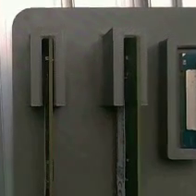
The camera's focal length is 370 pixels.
Distance between the grey holder seen at (87, 174) and the surface at (133, 80) please
Measure in cm.
Answer:
Somewhere around 5.2 centimetres.
Check whether the distance from the camera to the surface at (188, 130) is below 30 centimetres. Yes or no?
Answer:
yes
I'd like the distance from the camera to the surface at (194, 150). Measure in cm.
Answer:
About 18.0 centimetres from the camera.
